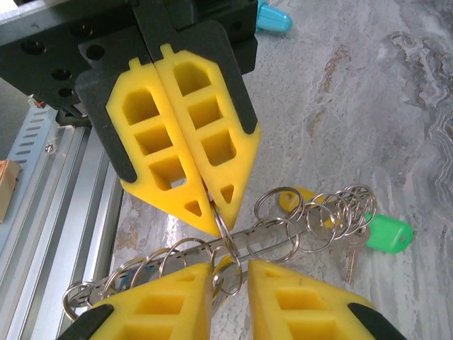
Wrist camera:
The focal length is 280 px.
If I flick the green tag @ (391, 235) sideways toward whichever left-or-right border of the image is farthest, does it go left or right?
Left.
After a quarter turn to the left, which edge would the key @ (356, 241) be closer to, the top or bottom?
Top.
